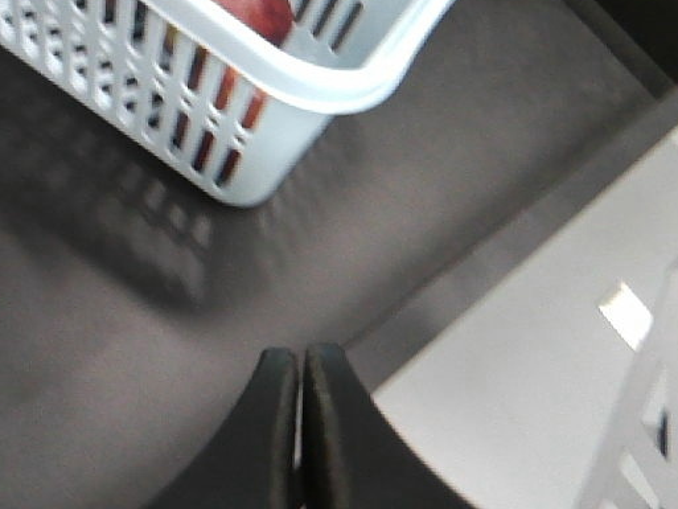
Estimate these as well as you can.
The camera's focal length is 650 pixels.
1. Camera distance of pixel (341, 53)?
0.453 metres.
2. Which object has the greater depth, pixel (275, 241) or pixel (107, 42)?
Pixel (275, 241).
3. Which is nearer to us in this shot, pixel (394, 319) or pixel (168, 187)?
Pixel (394, 319).
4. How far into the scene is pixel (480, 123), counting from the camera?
0.528 metres.
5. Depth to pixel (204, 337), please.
0.356 metres.
